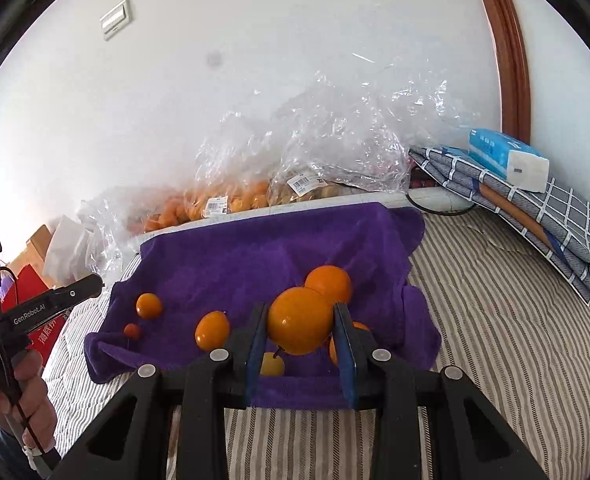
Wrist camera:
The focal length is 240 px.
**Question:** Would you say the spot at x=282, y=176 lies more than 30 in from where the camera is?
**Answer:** No

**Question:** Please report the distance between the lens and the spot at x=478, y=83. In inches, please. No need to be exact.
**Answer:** 12 in or so.

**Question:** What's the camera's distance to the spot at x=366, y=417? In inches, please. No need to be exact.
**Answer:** I'd estimate 5 in.

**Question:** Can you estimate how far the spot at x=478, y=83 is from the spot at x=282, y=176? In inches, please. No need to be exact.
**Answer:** I get 18 in.

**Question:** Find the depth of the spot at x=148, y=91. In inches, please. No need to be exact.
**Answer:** The camera is 14 in from the spot at x=148, y=91.

